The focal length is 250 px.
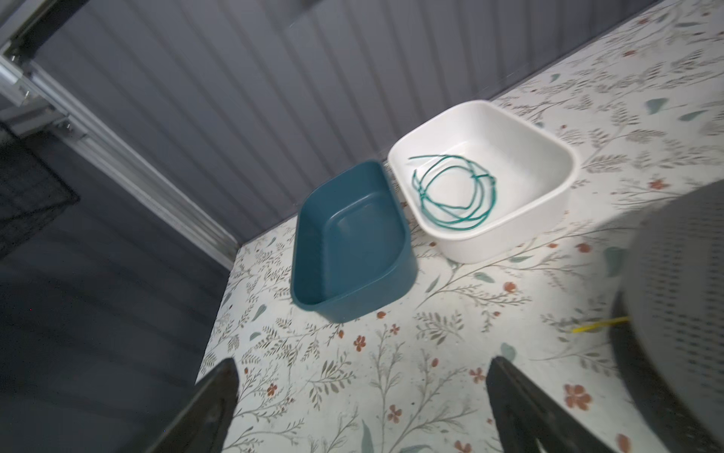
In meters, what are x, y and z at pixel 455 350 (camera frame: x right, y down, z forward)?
(0.090, 0.112, 0.246)

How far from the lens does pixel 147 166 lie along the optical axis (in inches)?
20.13

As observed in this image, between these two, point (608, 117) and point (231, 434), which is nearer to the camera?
point (231, 434)

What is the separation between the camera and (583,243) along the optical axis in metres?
0.252

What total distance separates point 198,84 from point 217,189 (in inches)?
7.86

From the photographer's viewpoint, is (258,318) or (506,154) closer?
(506,154)

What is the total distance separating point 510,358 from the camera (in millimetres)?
221

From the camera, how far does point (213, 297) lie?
1.835ft

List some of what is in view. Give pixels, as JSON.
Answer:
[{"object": "green cable", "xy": [476, 178]}, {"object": "yellow cable", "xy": [600, 324]}]

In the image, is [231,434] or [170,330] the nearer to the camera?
[231,434]

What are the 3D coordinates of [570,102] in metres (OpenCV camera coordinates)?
(0.315, -0.176, 0.384)

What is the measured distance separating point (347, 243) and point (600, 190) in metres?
0.325

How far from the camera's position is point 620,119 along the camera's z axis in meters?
0.322

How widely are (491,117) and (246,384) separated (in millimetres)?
484

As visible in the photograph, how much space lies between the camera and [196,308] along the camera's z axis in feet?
1.685

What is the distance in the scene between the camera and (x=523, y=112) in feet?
1.378

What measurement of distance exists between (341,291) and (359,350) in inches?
3.37

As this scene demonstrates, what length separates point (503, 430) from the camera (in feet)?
0.277
